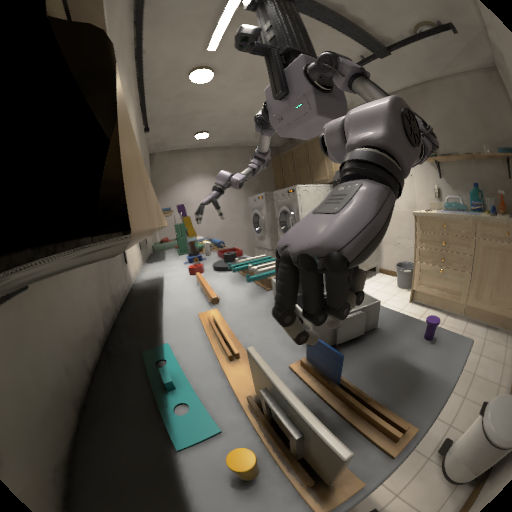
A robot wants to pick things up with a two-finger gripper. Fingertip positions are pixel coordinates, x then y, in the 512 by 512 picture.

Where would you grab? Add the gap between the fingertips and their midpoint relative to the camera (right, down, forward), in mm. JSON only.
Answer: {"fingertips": [[222, 479], [270, 458]], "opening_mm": 46, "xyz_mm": [-8, 180, 105]}

